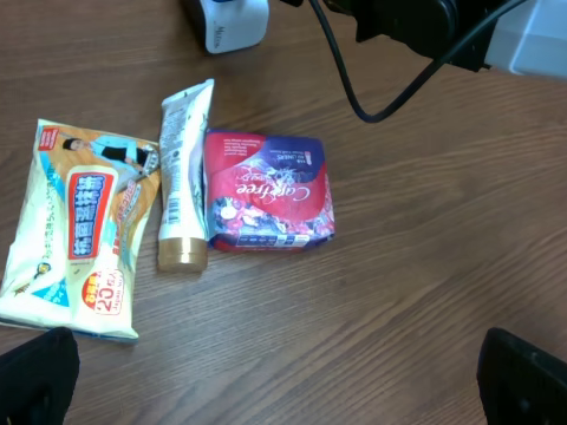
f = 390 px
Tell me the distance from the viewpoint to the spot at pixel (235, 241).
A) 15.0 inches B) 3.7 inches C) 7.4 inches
A) 15.0 inches
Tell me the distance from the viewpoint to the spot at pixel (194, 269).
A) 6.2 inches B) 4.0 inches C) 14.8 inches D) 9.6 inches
C) 14.8 inches
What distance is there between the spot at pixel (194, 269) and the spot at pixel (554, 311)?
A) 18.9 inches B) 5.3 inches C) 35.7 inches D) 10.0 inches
A) 18.9 inches
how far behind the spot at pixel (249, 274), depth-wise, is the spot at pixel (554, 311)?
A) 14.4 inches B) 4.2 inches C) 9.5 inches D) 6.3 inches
B) 4.2 inches
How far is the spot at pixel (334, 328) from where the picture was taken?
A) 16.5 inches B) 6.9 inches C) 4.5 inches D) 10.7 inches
A) 16.5 inches
